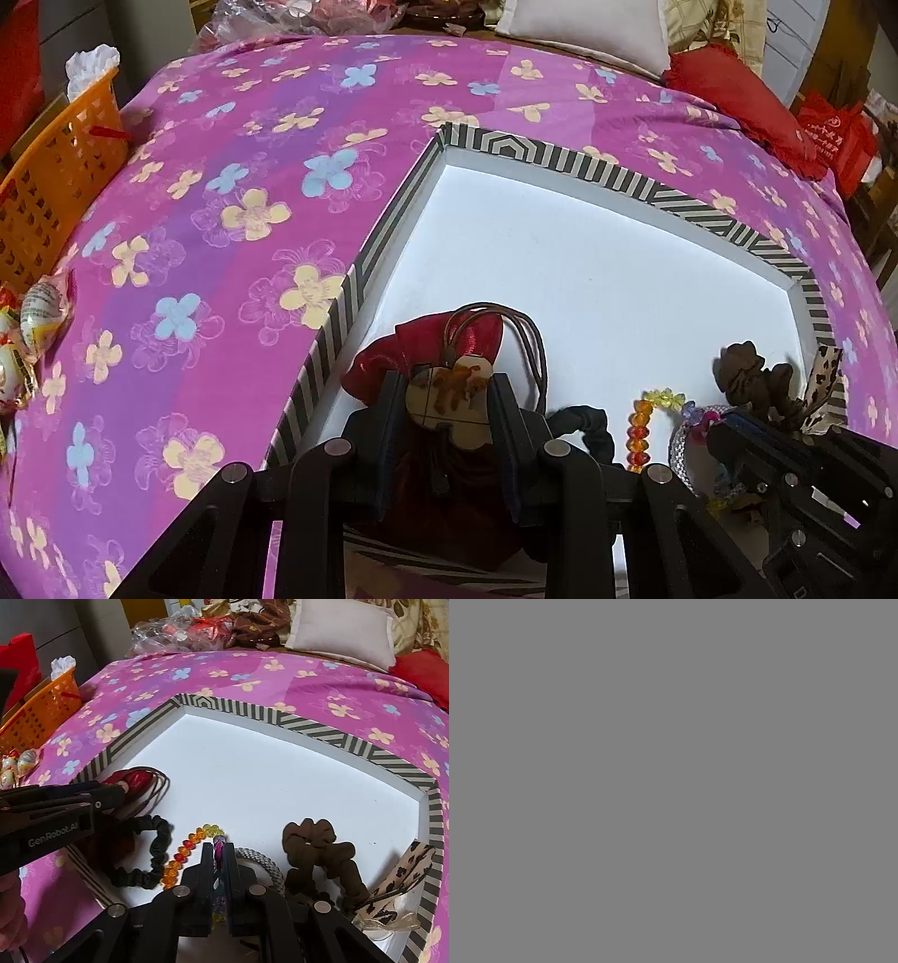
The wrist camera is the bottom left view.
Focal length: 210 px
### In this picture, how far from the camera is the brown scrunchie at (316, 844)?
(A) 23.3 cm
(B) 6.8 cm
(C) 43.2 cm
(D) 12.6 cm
D

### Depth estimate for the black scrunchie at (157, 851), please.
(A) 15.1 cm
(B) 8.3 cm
A

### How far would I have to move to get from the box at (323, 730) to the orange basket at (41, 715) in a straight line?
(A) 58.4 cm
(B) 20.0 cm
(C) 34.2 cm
A

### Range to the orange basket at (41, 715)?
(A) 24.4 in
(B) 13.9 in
B

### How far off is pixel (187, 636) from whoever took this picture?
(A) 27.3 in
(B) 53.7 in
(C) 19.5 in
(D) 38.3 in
A

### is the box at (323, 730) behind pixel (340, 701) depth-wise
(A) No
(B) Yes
A

